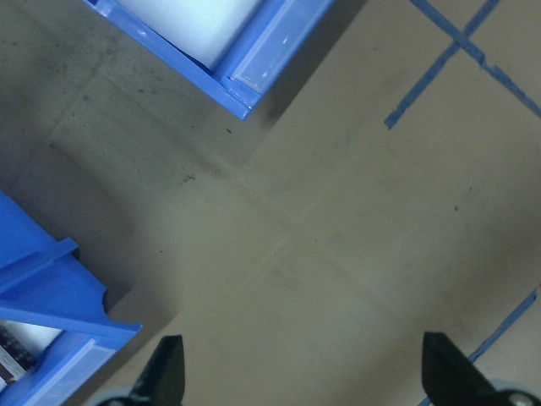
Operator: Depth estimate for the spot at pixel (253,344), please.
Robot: 422 millimetres
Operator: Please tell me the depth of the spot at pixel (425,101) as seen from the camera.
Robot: 378 millimetres
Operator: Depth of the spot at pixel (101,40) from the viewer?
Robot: 371 millimetres
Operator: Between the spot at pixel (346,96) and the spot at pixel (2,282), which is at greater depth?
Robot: the spot at pixel (346,96)
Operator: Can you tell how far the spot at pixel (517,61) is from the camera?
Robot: 371 millimetres
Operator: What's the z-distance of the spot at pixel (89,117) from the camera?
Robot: 383 millimetres
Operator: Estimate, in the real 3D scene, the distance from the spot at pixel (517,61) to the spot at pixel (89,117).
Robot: 417 millimetres
